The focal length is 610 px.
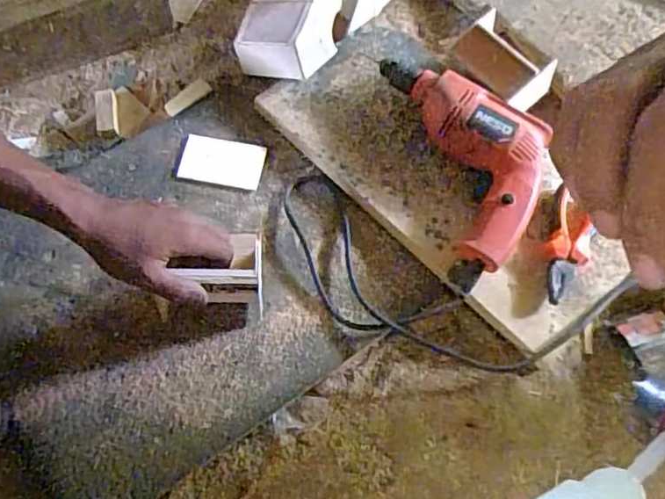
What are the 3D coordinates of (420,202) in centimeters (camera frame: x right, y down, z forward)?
(9.6, -5.2, 67.5)

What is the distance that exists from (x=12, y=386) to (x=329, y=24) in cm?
52.5

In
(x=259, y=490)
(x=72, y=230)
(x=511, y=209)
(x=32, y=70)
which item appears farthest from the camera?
(x=32, y=70)

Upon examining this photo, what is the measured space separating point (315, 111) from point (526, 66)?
0.239 m

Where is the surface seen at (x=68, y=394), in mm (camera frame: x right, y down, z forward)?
(-253, 140, 572)

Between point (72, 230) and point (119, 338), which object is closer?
point (72, 230)

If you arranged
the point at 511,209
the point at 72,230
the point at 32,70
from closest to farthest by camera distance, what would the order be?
the point at 72,230
the point at 511,209
the point at 32,70

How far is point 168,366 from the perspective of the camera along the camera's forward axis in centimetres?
58.8

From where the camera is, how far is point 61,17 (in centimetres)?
68.9

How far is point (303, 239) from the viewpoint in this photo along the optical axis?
2.193 ft

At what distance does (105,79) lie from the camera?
76.3 centimetres

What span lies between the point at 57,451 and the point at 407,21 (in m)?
0.666

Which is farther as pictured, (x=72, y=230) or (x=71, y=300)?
(x=71, y=300)

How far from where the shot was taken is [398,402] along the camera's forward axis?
61.1 cm

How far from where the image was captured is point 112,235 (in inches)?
19.17

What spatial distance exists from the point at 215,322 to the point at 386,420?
0.646 ft

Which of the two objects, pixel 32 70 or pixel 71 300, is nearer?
pixel 71 300

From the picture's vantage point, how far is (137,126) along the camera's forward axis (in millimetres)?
734

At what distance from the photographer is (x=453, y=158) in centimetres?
67.9

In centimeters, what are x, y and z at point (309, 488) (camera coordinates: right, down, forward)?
(-2.1, 22.2, 56.6)

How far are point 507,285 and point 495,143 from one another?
0.497 feet

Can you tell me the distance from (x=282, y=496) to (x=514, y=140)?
0.431 metres

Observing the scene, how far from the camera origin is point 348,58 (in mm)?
755
